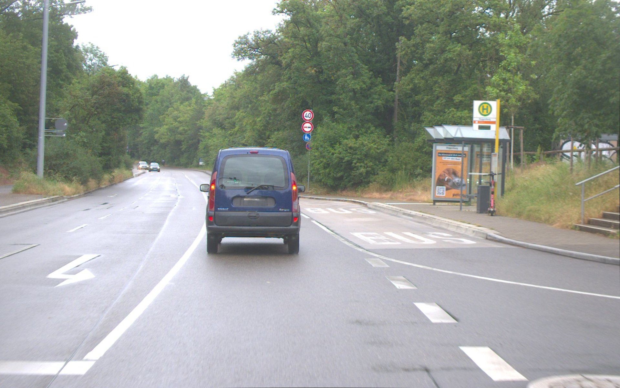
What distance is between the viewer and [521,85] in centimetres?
5045

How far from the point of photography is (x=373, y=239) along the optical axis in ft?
75.4

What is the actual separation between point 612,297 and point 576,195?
1650 centimetres

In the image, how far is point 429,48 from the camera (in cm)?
5286

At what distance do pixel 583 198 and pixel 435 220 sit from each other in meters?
4.08

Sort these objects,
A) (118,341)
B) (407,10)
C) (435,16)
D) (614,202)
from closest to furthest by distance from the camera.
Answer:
(118,341) < (614,202) < (435,16) < (407,10)

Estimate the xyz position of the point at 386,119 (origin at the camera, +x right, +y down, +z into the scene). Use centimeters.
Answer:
(397, -356, 5583)

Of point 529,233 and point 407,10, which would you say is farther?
point 407,10

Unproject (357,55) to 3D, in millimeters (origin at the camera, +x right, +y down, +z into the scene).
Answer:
(2468, -6624, 54842)

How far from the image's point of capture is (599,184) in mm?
29132

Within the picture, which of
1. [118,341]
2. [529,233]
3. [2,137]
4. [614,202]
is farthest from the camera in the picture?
[2,137]

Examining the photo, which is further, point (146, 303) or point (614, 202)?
point (614, 202)

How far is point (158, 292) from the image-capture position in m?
13.1

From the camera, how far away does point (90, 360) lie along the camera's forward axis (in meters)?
8.71

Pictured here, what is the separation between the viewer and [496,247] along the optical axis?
2035 cm

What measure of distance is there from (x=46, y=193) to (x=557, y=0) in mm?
27827

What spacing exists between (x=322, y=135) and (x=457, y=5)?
11.0 m

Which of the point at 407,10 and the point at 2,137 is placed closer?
the point at 407,10

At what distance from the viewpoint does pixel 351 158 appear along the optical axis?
54666mm

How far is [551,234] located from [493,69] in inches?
1164

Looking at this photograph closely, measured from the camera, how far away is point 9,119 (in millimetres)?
73673

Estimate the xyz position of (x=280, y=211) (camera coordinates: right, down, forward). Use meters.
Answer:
(-0.46, 0.35, 18.09)

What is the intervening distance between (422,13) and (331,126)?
7.30m
